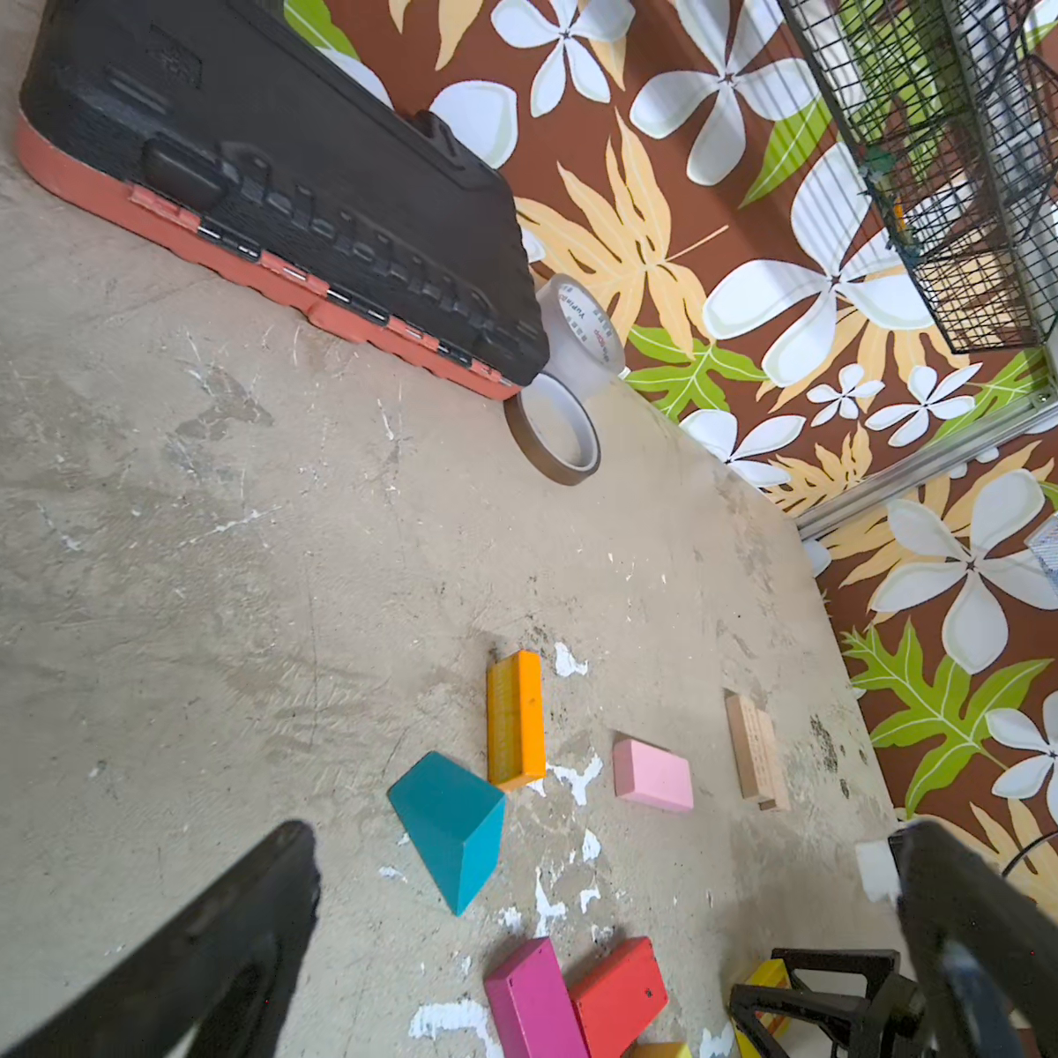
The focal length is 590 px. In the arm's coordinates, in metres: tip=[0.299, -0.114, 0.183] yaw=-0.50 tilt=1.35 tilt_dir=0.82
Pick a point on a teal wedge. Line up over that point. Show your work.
Teal wedge: at (452, 823)
Going straight down, the gripper lands at: (170, 1002)
Offset right in the picture: about 0.073 m
Offset up in the picture: about 0.059 m
Picture right, in the arm's axes = (cos(yaw), sin(yaw)) = (cos(-0.50), sin(-0.50)) = (0.878, -0.479)
Picture up, in the arm's axes = (-sin(yaw), cos(yaw)) = (0.479, 0.878)
Move = offset right * picture right + offset up * picture up = 0.073 * (0.878, -0.479) + 0.059 * (0.479, 0.878) = (0.092, 0.017) m
Target = tip + move = (0.299, -0.114) + (0.092, 0.017) = (0.391, -0.097) m
Length of the move = sqrt(0.092^2 + 0.017^2) = 0.094 m
Already lined up (within 0.02 m)? 0.094 >= 0.02, so no
